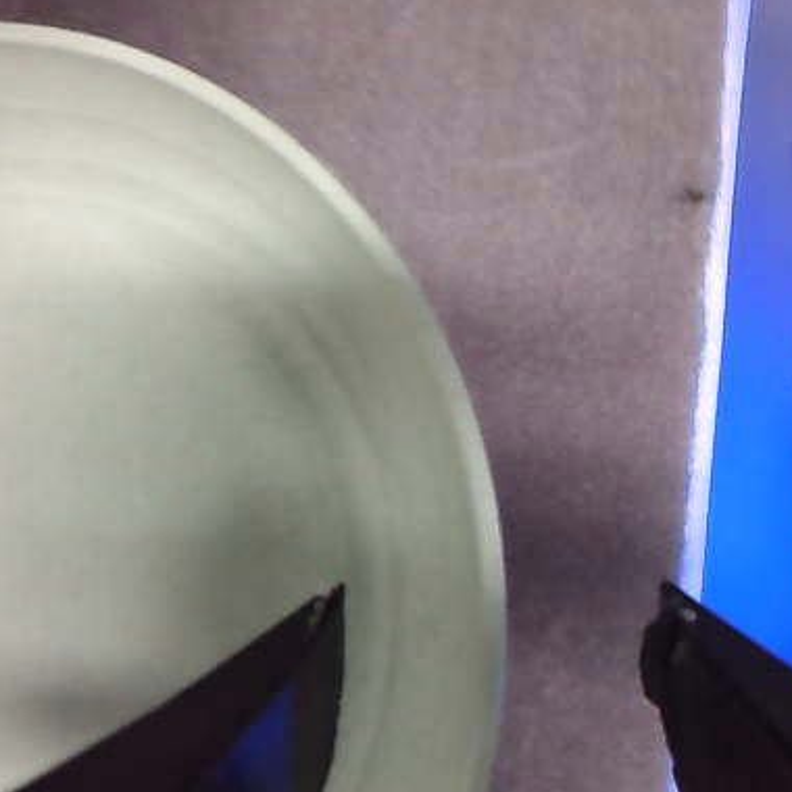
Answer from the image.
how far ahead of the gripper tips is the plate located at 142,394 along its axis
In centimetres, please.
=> 7.7 centimetres.
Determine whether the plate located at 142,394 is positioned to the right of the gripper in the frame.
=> No.
